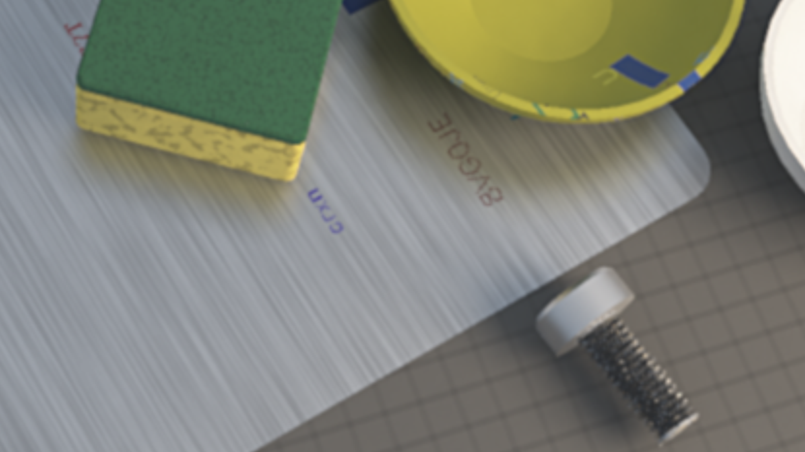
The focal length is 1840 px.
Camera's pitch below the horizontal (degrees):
66 degrees
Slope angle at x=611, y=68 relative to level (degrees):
29 degrees
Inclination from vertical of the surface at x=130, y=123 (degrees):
0 degrees
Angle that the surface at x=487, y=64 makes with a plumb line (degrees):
59 degrees
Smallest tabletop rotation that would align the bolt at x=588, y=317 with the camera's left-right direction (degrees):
53 degrees
